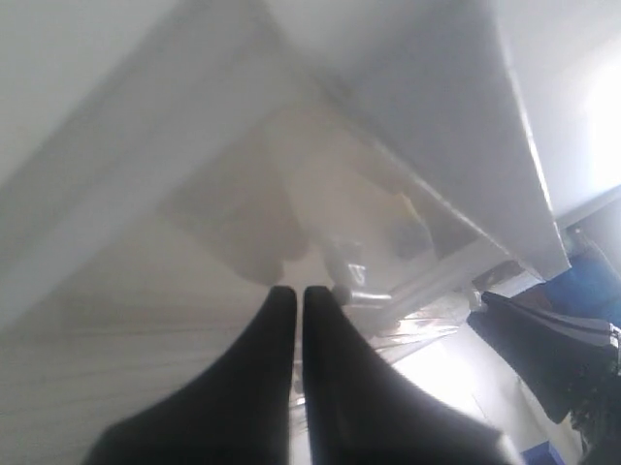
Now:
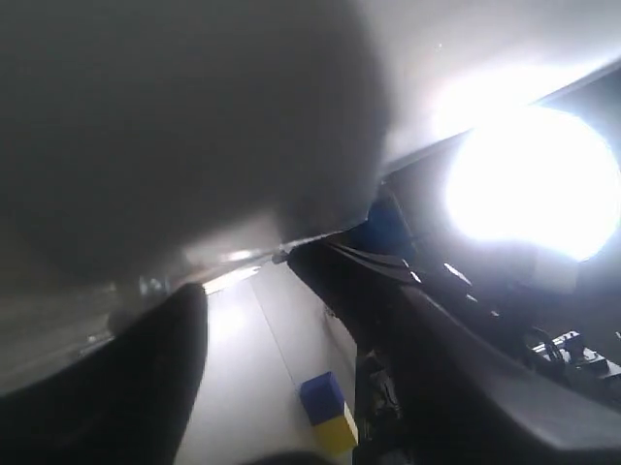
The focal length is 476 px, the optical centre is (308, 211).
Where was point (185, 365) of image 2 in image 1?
on the gripper
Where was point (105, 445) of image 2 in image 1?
on the gripper
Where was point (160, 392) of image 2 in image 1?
on the gripper
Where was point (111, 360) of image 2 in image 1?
on the gripper
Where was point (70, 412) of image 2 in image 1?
on the gripper
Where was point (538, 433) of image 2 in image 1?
on the gripper
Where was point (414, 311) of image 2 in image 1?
on the gripper
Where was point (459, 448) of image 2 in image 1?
on the gripper
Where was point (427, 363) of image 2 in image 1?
on the gripper
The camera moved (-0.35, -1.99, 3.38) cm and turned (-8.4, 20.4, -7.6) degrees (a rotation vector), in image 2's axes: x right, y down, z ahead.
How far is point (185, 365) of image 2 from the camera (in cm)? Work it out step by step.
In image 1: it moves with the camera, so can't triangulate
Depth by eye: about 10.1 cm
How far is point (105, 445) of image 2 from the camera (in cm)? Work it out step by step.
In image 1: it moves with the camera, so can't triangulate
Depth by eye: about 6.2 cm
